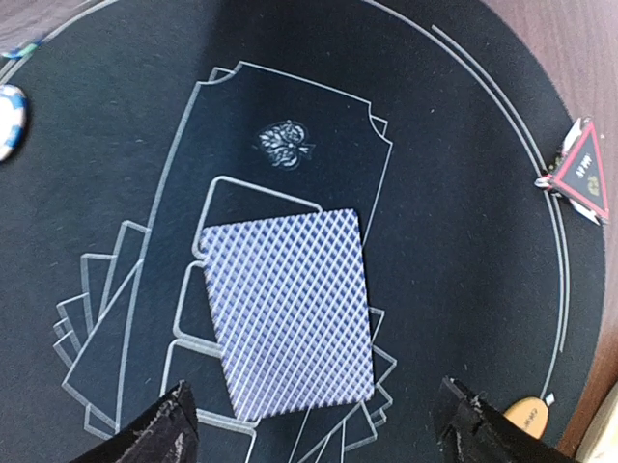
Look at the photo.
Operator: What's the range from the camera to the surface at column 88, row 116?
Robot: 0.116 m or so.
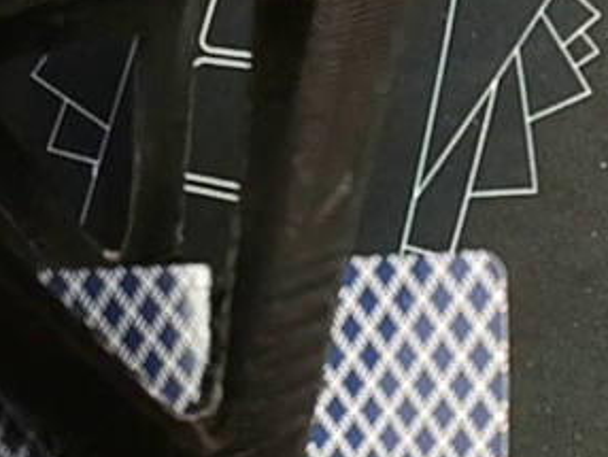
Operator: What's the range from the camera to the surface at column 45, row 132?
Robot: 0.198 m or so.
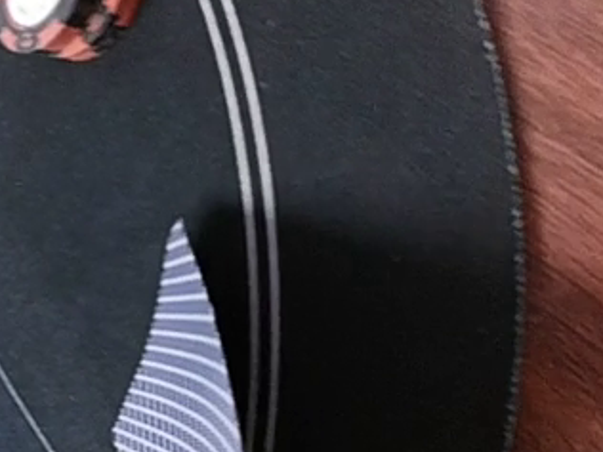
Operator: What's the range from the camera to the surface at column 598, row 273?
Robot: 0.093 m or so.
